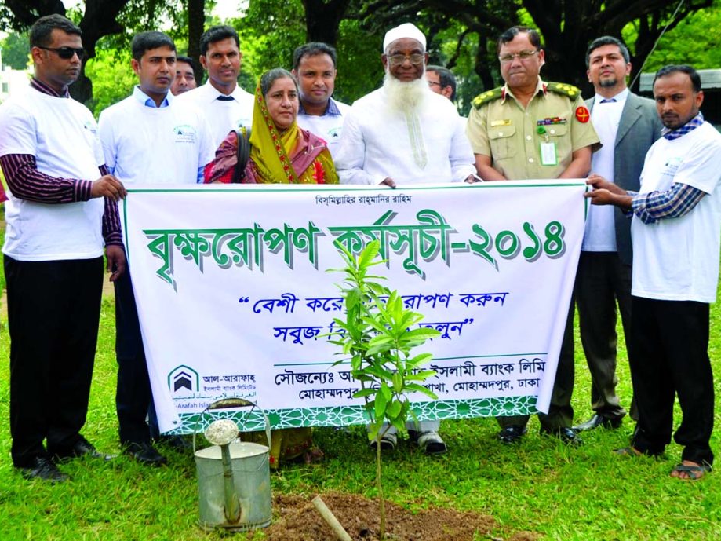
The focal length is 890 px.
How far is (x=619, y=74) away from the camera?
543 cm

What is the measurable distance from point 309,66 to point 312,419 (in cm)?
226

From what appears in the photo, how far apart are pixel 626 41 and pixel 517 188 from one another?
74.3 ft

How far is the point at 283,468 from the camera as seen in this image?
4.85m

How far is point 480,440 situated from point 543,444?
380mm

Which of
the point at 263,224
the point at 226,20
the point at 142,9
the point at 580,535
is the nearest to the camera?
the point at 580,535

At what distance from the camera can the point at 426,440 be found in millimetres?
5180

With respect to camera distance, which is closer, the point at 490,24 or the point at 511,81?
the point at 511,81

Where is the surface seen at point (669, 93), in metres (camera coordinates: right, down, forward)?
(1.59, -0.91, 4.56)

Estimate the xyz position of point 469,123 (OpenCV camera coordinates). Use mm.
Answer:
(676, -910, 5508)

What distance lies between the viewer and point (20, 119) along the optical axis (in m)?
4.44

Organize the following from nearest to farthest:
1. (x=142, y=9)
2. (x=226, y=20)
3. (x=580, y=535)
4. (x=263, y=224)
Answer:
(x=580, y=535) → (x=263, y=224) → (x=142, y=9) → (x=226, y=20)

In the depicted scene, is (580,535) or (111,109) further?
(111,109)

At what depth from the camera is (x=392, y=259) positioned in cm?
487

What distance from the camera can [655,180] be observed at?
184 inches

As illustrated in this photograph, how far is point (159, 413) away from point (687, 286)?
2.81 m

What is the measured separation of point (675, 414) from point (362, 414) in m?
2.44

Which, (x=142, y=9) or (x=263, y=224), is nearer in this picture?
(x=263, y=224)

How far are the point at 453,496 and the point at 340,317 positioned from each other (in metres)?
1.11

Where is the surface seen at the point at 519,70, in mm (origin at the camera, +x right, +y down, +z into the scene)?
(940, -1181, 5242)

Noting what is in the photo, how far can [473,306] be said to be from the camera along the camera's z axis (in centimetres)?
494

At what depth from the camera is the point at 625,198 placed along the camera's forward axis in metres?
4.73

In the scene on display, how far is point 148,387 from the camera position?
504 centimetres
